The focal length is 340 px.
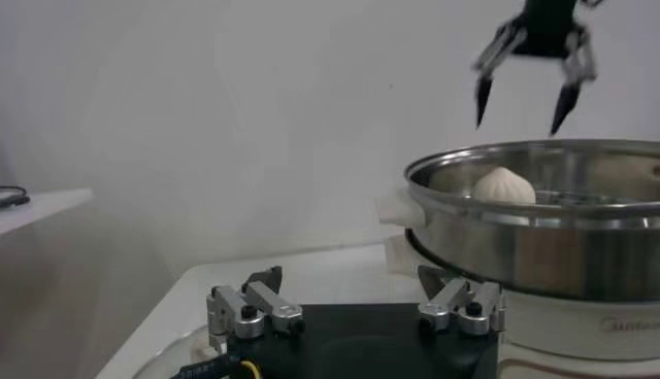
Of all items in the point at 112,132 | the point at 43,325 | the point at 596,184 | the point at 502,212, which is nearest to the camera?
the point at 502,212

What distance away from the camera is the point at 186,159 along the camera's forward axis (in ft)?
2.236

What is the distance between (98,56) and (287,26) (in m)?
0.356

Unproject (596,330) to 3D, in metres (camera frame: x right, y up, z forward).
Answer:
(0.197, -0.103, 0.250)

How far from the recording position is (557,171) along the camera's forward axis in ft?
1.479

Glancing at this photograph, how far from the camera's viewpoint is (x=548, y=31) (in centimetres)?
37.7

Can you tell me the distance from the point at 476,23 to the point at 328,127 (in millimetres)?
336

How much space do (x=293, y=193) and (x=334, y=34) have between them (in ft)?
1.040

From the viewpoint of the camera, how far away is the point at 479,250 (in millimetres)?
273

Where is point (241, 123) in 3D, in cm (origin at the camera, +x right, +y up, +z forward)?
(-18.0, 13.7, 66.5)

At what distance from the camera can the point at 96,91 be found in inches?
25.21

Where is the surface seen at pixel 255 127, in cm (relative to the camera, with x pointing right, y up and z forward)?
(-15.4, 12.9, 66.9)

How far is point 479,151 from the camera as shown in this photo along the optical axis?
0.467 metres

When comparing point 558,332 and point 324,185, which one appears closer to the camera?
point 558,332

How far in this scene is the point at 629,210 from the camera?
220 millimetres

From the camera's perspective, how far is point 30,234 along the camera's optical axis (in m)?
0.718

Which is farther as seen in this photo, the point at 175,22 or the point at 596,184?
the point at 175,22

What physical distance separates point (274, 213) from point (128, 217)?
31.1cm

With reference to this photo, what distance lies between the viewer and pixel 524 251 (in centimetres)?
25.1

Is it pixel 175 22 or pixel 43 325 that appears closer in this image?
pixel 175 22

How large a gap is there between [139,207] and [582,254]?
0.750 m

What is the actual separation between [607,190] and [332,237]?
48.1cm

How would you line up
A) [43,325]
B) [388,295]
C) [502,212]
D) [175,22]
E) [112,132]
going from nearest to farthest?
[502,212]
[388,295]
[175,22]
[112,132]
[43,325]
